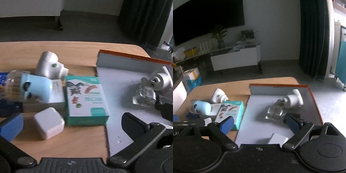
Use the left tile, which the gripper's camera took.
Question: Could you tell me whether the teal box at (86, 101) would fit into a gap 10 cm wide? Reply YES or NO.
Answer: YES.

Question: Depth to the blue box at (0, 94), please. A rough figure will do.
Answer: 24 cm.

